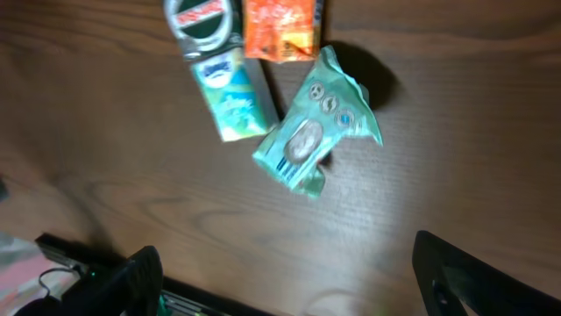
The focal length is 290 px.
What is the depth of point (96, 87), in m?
0.33
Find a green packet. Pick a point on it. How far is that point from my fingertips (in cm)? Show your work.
Where the fingertips would meet: pixel (277, 261), depth ~ 9.5 cm
Green packet: pixel (330, 115), depth ~ 20.5 cm
Forward = object depth - fingertip depth = 20.5 - 9.5 = 11.0 cm
Right of the fingertips ~ 3.8 cm
Down from the fingertips ~ -6.5 cm
Straight-line distance = sqrt(forward**2 + right**2 + down**2) = sqrt(11.0**2 + 3.8**2 + (-6.5)**2) = 13.3 cm
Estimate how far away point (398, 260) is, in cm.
28.9
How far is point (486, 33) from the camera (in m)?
0.18
